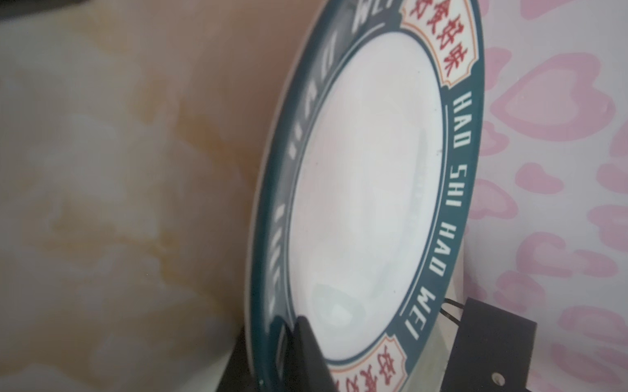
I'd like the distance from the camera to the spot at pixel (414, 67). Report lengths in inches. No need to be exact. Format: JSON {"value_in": 5}
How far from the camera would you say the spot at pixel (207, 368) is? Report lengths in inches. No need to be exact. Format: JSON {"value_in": 3}
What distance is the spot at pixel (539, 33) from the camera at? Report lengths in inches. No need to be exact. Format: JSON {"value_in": 9}
